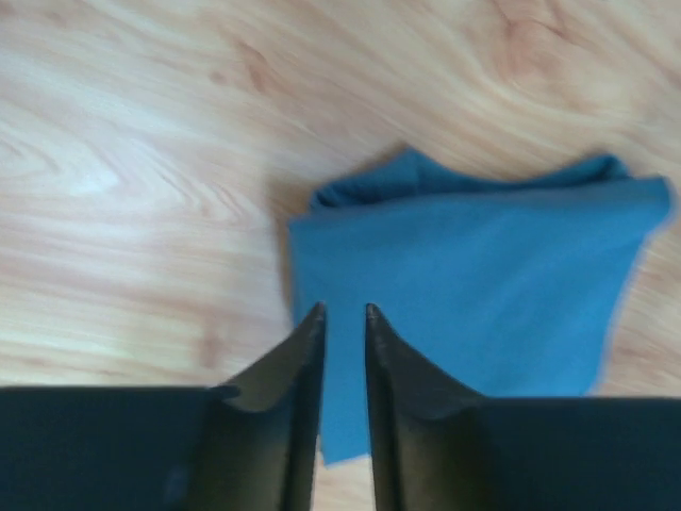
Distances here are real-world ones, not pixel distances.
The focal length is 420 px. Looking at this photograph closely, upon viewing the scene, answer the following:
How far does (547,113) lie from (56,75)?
29.3 centimetres

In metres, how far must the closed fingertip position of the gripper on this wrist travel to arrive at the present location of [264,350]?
0.165

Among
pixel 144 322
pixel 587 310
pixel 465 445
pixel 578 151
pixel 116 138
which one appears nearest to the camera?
pixel 465 445

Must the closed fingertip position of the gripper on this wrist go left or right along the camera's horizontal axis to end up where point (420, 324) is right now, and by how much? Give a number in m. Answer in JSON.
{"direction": "right", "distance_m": 0.051}

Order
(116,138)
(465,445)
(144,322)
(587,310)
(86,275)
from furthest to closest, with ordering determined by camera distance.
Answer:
(587,310)
(144,322)
(86,275)
(116,138)
(465,445)

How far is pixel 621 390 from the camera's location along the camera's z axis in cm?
44.3

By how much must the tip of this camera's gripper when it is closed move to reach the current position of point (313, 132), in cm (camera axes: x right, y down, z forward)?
(-1.9, -9.5, 9.7)

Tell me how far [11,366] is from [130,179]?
0.459ft

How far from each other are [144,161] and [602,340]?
37.1 centimetres

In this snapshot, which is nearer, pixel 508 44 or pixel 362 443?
pixel 508 44

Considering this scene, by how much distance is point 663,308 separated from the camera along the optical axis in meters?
0.408

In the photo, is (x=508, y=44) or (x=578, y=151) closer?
(x=508, y=44)

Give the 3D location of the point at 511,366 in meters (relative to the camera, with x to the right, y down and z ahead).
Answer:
(0.130, 0.086, 0.328)

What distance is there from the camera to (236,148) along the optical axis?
0.780 feet

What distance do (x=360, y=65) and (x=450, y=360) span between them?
0.694ft

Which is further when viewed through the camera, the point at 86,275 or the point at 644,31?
the point at 644,31

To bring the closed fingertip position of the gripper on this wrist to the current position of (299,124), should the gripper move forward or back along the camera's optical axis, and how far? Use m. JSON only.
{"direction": "forward", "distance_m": 0.093}

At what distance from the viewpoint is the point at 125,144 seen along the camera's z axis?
22.1 cm

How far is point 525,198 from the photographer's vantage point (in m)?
0.271

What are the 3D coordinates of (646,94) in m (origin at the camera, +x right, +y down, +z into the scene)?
(0.220, -0.121, 0.301)

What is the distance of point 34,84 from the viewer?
19.9cm

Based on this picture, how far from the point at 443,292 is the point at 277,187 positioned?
0.422 ft

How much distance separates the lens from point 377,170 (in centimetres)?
26.4

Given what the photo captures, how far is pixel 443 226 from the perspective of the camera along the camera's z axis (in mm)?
258

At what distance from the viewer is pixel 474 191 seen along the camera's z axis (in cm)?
29.0

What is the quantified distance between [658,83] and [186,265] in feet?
1.167

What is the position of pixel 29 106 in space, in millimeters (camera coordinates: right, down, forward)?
(-157, -75, 202)
